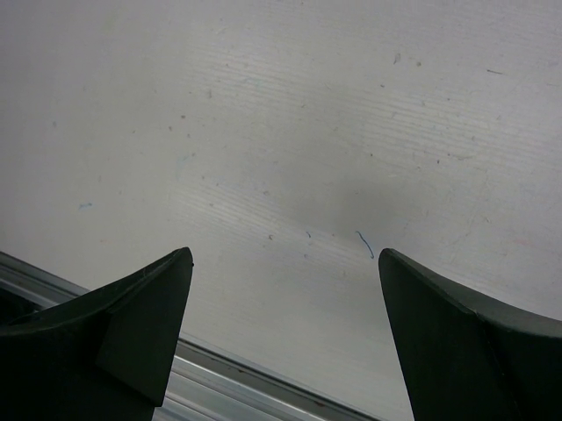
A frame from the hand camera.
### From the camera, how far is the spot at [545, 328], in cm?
The camera is 6.9 cm from the spot at [545, 328].

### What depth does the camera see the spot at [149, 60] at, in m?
0.285 m, roughly.

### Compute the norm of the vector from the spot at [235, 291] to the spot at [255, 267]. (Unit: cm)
Around 2.9 cm, point to point.

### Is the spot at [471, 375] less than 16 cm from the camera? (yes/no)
yes

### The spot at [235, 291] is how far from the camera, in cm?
The camera is 29.6 cm from the spot at [235, 291].

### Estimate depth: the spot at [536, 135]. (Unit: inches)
The spot at [536, 135] sits about 8.8 in away.

